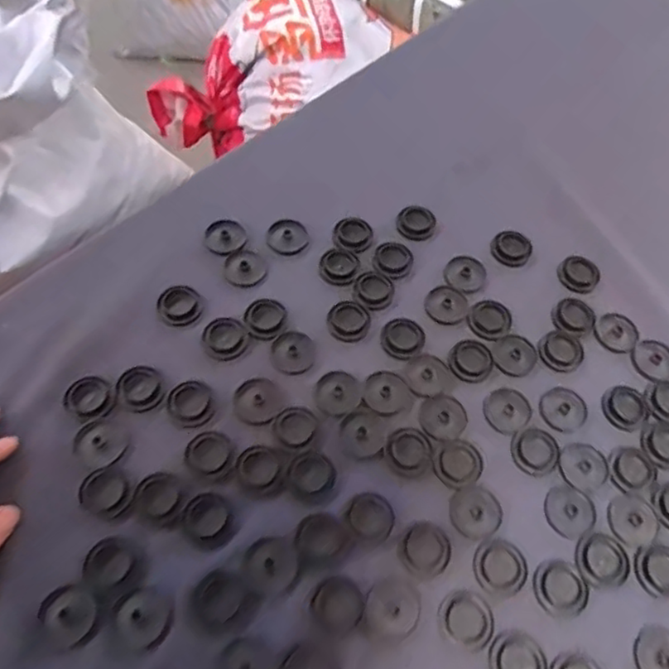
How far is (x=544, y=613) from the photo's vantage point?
387 mm

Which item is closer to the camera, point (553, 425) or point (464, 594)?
point (464, 594)

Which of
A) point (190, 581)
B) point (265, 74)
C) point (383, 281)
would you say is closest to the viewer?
point (190, 581)

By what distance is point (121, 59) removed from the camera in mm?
1303

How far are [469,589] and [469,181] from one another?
344mm

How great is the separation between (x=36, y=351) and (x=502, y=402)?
33.2 cm

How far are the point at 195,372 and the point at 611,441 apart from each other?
11.69 inches

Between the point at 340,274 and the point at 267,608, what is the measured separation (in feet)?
0.81

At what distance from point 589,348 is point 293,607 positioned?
0.929 ft

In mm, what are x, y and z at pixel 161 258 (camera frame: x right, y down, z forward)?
(-135, -59, 503)

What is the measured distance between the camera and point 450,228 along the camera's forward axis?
538 millimetres

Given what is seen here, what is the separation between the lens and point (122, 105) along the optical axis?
135.5 cm

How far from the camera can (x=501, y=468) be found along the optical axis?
1.412ft

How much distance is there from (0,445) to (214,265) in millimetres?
197

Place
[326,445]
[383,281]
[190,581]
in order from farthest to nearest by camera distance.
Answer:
[383,281] → [326,445] → [190,581]

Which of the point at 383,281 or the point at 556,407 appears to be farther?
the point at 383,281

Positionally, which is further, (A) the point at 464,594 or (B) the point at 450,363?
(B) the point at 450,363

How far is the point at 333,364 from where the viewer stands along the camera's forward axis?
18.25 inches

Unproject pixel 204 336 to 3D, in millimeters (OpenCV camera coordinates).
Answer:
(-94, 2, 468)

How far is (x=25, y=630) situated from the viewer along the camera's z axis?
366mm

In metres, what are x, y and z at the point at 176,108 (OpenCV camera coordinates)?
(-0.236, -0.338, 0.961)

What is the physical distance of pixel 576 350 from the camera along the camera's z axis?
1.570ft

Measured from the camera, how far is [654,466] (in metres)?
0.44
